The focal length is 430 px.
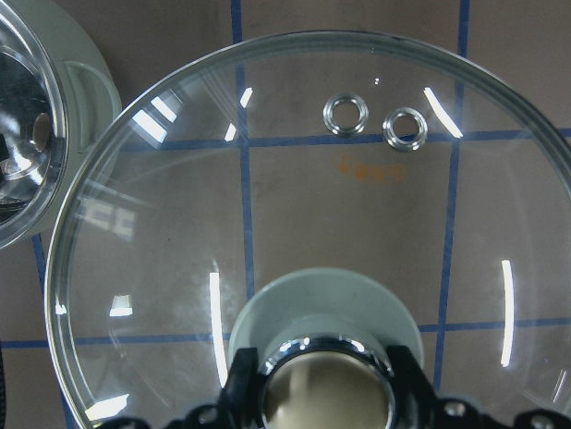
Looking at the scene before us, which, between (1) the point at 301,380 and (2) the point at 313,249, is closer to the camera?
(1) the point at 301,380

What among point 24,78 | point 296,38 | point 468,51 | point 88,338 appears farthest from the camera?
point 468,51

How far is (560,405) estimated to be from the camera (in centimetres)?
23.3

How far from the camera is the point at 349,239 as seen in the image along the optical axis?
480mm

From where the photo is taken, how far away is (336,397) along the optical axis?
13.0cm

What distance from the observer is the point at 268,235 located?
17.20 inches

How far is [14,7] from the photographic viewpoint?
0.316 m

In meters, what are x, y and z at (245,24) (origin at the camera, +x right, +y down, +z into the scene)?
(-0.042, -0.198, 0.442)

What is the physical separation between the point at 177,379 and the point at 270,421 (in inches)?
4.95

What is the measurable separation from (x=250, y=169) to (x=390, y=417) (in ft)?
0.938

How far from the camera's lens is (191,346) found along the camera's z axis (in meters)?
0.258

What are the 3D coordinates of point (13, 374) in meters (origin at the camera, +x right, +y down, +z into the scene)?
(-0.344, 0.203, 0.543)

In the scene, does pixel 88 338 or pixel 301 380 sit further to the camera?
pixel 88 338

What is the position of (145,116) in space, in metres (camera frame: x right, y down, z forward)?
(-0.063, -0.045, 0.193)

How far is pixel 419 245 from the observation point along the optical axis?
19.53 inches

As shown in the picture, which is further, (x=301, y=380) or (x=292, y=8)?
(x=292, y=8)

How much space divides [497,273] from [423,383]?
404mm

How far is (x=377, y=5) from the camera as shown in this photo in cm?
43.9

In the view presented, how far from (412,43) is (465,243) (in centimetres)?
35.5

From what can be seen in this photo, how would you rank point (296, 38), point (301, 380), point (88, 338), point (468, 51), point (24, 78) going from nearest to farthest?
point (301, 380) → point (296, 38) → point (88, 338) → point (24, 78) → point (468, 51)

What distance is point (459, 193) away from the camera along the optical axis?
46.5 centimetres

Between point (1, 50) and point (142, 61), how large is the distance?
128 mm

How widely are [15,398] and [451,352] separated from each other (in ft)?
1.820
